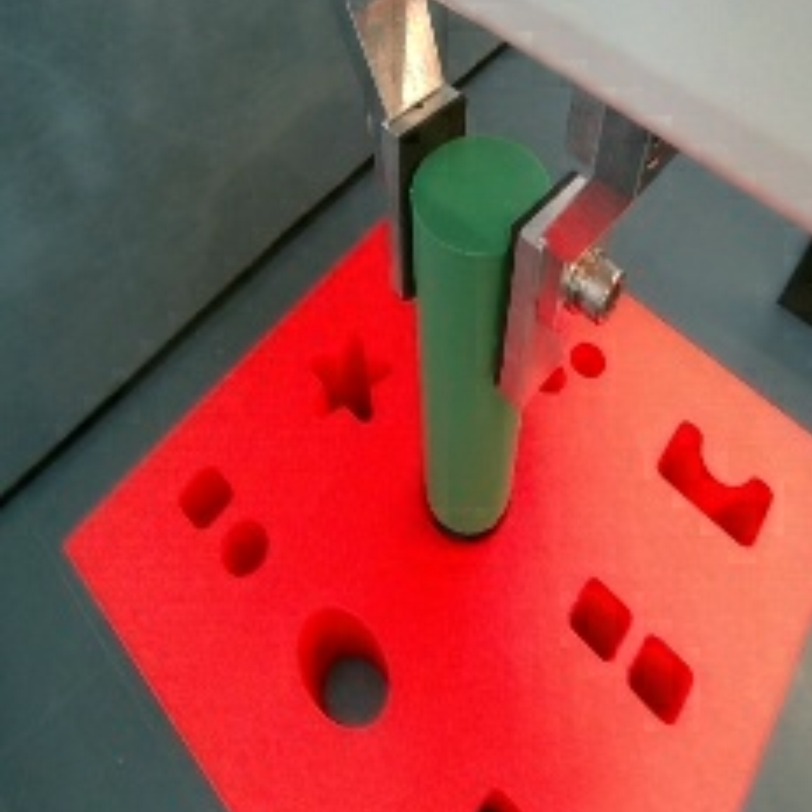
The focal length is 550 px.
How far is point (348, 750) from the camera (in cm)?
18.1
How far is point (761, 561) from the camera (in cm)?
20.7
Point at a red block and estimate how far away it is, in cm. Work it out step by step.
Position in the image: (607, 670)
Edge pixels: (141, 468), (777, 706)
Apparent span = √((777 − 141)² + (706 − 468)²) = 679 px
Physical span ≈ 24.8 cm
Distance from the camera = focal length × physical span / apparent span = 550 × 24.8 / 679 = 20.1 cm
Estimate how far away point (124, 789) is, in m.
0.221
